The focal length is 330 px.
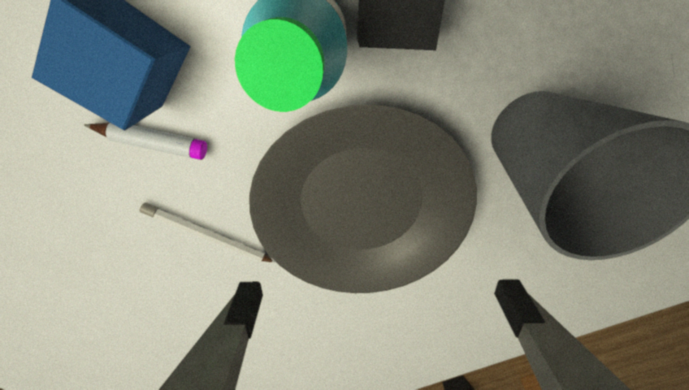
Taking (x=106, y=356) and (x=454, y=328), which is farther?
(x=106, y=356)

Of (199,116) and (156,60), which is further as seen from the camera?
(199,116)

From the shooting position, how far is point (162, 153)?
27.9 centimetres

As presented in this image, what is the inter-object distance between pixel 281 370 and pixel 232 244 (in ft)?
0.78

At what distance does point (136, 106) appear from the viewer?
0.677 ft

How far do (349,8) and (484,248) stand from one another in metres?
0.26

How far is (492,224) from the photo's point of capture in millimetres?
322

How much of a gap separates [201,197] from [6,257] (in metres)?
0.23

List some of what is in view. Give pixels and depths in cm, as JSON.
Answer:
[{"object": "cube", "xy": [108, 58], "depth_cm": 18.8}, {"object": "bottle", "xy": [291, 52], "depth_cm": 10.9}, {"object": "block", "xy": [399, 23], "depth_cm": 18.7}, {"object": "plate", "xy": [362, 199], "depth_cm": 30.1}, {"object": "marker", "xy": [153, 140], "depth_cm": 25.7}, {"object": "pencil", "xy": [203, 232], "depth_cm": 31.4}]

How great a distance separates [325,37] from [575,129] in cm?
14.6

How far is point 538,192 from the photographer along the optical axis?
0.606 ft

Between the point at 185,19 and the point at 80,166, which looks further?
the point at 80,166

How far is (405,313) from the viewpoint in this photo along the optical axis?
392 mm

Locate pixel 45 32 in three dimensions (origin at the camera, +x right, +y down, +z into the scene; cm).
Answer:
(-16.6, -9.0, 18.1)

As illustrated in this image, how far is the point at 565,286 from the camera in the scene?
0.37 meters

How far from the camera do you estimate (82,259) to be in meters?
0.34

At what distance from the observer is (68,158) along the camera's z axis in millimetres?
282

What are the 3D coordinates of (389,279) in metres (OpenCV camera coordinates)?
(0.046, 0.086, 0.334)
